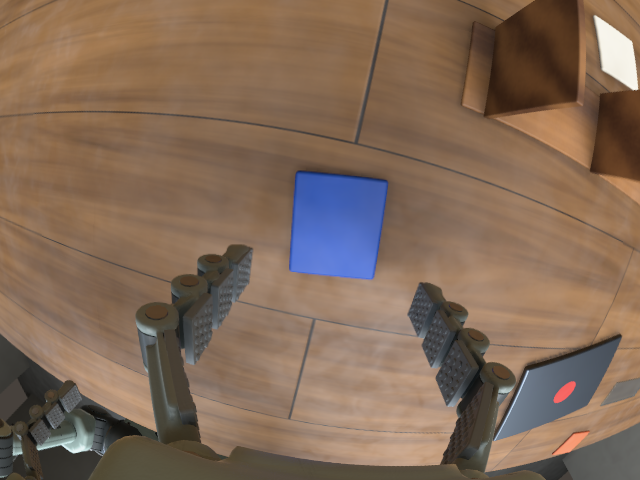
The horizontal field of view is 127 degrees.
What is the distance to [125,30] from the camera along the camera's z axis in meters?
0.152

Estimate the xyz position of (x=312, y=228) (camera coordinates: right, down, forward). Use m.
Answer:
(-0.005, -0.008, 0.189)

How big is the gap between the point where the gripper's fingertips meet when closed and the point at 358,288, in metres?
0.062

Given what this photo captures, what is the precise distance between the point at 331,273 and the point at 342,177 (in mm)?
65

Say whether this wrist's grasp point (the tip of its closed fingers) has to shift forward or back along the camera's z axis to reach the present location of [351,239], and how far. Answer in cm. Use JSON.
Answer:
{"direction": "forward", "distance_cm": 4.2}

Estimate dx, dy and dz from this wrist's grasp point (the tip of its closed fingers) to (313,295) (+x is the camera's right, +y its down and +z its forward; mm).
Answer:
(-12, 14, 61)

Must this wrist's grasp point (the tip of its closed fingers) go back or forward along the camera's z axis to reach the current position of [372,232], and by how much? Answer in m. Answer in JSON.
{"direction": "forward", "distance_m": 0.040}

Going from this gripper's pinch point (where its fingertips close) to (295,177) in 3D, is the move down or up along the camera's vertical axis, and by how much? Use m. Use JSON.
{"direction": "up", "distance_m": 0.067}

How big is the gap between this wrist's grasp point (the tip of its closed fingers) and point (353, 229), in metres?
0.055

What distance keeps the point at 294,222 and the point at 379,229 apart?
56 mm

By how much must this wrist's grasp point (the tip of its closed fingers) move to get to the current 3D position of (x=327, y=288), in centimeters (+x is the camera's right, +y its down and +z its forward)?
(-0.2, 0.8, 5.9)

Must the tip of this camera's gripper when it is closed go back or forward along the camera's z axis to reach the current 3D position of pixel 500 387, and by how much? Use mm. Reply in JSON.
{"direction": "back", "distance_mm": 71}

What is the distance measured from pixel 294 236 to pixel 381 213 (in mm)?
59

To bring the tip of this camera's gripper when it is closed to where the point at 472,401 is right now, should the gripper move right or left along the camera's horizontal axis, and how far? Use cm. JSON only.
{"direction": "right", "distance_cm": 4.5}

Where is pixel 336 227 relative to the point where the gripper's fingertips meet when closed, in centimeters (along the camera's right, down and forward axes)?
(0.4, -3.5, 4.1)

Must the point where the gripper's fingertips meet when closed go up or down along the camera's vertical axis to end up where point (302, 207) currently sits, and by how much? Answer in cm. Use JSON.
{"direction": "up", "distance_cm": 4.8}

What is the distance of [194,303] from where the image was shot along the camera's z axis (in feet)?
0.304

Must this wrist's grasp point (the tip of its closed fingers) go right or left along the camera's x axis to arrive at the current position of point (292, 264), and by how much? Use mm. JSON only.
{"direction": "left", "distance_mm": 26}

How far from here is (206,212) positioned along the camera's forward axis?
0.636ft

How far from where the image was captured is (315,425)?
0.253m
